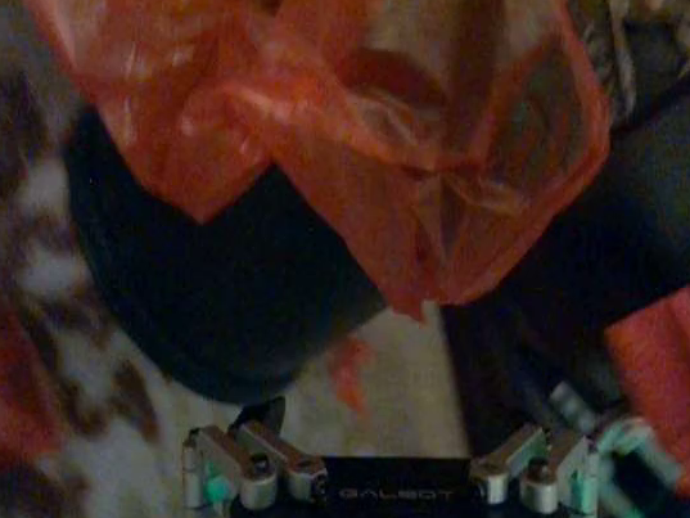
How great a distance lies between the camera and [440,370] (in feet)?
2.21

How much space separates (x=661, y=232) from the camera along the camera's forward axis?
57.1 centimetres

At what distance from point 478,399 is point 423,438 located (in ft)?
0.37

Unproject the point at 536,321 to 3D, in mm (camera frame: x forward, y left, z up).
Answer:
(620, -292, -72)

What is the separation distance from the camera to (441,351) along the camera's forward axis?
682 mm

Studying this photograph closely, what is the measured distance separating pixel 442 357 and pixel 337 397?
296 mm

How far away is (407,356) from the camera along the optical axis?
608 millimetres

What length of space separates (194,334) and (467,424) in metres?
0.46

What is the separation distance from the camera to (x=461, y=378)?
646 millimetres

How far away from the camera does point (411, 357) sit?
618mm

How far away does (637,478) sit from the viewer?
270 mm

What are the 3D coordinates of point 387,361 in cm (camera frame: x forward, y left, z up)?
(55.3, -5.7, -10.3)

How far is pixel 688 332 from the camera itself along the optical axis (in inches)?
18.48

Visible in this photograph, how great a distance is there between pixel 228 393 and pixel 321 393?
0.387ft

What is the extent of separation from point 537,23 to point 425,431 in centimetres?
48.1

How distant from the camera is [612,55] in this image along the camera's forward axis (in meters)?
0.91

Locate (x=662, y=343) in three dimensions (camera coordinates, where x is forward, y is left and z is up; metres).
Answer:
(0.480, -0.381, -0.076)
